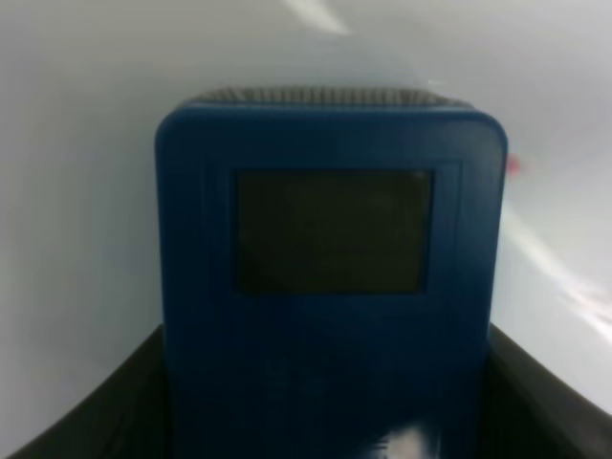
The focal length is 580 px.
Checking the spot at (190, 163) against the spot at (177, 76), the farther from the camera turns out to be the spot at (177, 76).
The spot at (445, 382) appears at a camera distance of one hundred six millimetres.
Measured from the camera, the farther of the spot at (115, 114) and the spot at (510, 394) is the spot at (115, 114).
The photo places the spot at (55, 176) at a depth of one hundred forty-one millimetres.
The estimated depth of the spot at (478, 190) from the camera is one hundred millimetres.
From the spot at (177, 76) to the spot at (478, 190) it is seventy-seven millimetres.
